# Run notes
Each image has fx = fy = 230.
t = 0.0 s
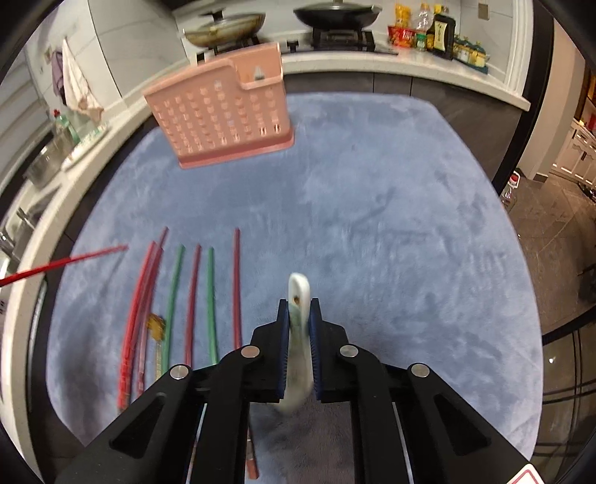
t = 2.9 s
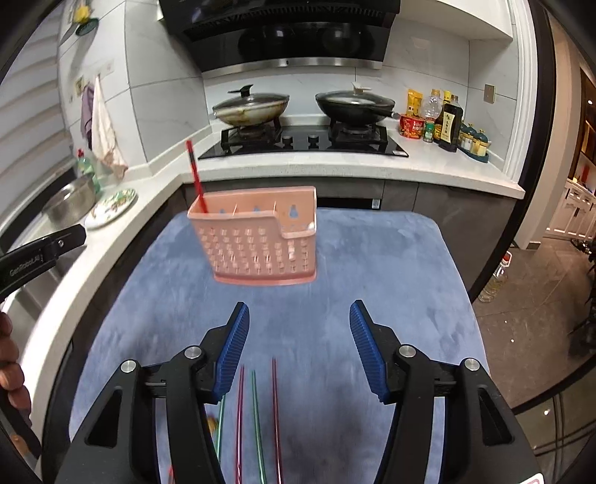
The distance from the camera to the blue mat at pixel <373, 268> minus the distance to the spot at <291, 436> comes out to nineteen centimetres.
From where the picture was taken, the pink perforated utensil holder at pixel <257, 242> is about thirty-three centimetres away.
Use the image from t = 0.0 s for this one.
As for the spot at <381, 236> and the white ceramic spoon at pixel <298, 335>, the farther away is the spot at <381, 236>.
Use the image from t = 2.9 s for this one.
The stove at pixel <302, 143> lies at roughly seventy-eight centimetres from the camera.
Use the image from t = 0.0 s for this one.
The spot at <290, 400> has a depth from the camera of fourteen centimetres.
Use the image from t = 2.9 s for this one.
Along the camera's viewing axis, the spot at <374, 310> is thirty-four centimetres out.
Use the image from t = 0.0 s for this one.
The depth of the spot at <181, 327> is nineteen centimetres.
